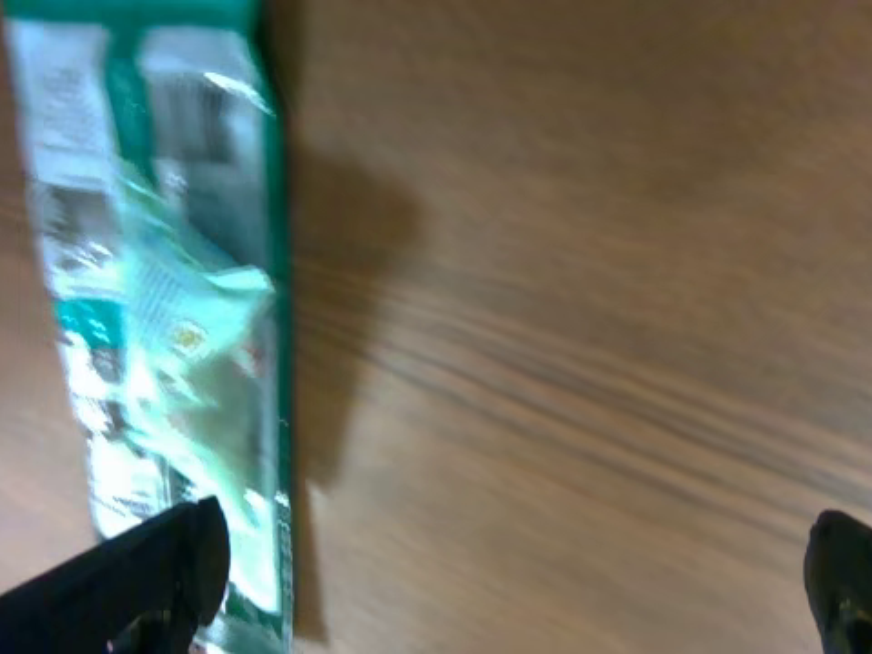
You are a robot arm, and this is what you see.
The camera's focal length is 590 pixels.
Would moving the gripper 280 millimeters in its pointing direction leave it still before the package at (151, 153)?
No

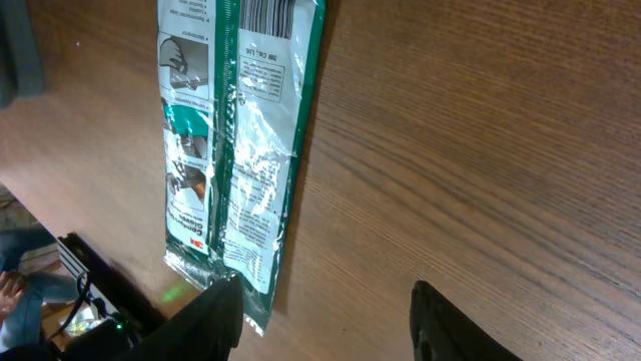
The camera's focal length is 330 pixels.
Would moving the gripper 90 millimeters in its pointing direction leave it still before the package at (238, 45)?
Yes

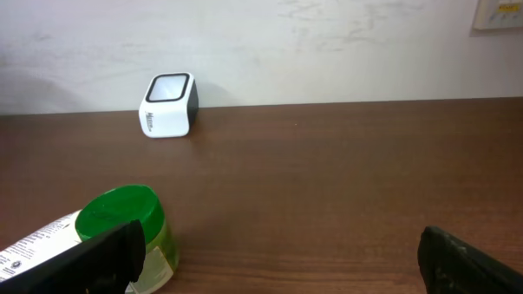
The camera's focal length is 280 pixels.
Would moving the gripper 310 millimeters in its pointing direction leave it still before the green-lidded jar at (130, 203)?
No

